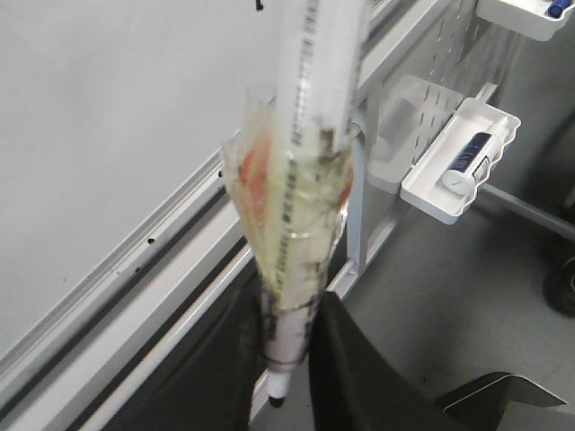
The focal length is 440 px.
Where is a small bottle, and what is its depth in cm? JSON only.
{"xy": [468, 168], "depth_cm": 58.6}
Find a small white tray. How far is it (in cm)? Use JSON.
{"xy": [424, 190], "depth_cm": 60.1}
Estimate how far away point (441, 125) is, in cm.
64.0
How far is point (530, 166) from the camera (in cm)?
111.6
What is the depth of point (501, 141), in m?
0.619
